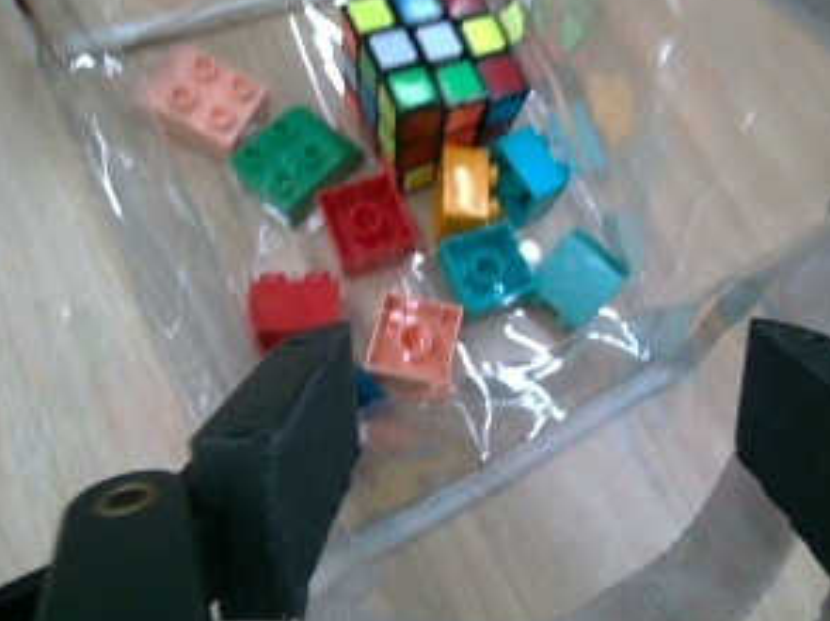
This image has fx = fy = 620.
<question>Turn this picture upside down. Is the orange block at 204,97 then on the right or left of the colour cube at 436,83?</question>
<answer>Right.</answer>
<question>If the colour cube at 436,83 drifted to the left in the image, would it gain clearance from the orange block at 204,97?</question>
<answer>No.</answer>
